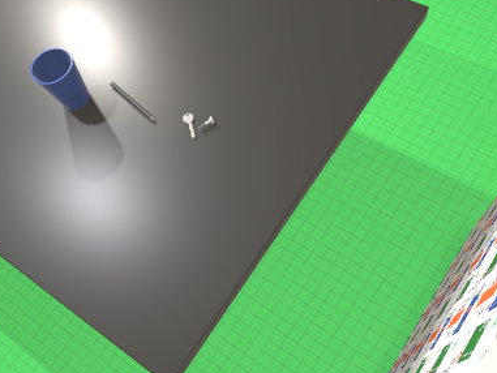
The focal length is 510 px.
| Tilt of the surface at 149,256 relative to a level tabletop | 0 degrees |
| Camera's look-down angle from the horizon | 64 degrees |
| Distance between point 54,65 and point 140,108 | 0.17 meters |
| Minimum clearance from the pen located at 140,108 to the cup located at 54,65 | 0.04 meters |
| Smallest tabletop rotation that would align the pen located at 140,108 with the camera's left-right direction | 45 degrees |
